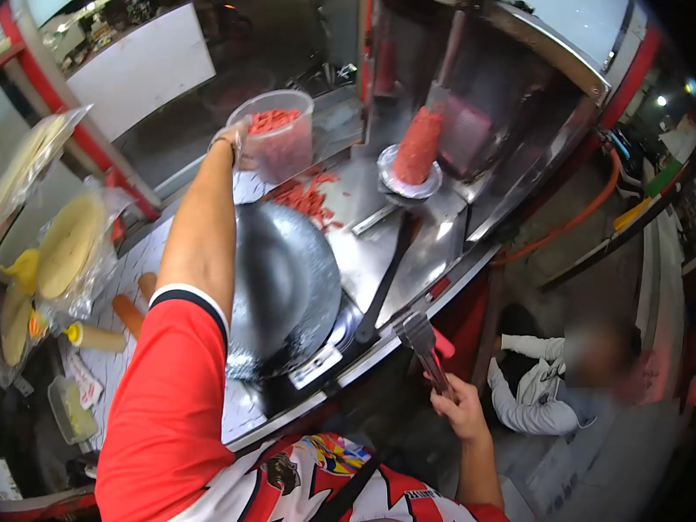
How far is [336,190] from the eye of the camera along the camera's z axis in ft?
2.845

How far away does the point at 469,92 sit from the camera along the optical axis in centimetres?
40.5

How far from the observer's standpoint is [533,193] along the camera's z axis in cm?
56.8

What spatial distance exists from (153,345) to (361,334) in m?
0.358

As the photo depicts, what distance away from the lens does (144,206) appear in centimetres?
59.4

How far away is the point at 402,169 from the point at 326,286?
0.859 ft

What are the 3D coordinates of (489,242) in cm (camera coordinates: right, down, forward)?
(38.8, -5.2, 65.6)

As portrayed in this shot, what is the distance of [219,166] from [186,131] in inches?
28.08

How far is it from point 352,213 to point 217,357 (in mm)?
747

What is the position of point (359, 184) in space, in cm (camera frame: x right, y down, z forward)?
(4.3, -25.7, 88.1)

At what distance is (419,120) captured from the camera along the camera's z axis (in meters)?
0.388

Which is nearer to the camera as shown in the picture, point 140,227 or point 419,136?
point 419,136

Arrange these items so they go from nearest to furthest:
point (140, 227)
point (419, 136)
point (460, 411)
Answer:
1. point (460, 411)
2. point (419, 136)
3. point (140, 227)

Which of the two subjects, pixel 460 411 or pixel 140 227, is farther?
pixel 140 227

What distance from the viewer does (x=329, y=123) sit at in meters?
0.826

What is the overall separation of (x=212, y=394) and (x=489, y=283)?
2.343 ft

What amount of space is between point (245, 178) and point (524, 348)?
4.498 feet

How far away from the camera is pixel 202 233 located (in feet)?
0.870

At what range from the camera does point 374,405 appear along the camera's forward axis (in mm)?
1502

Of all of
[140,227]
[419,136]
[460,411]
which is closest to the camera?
[460,411]

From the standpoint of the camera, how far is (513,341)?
3.482 feet

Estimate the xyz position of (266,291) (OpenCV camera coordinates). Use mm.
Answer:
(-164, 62, 518)
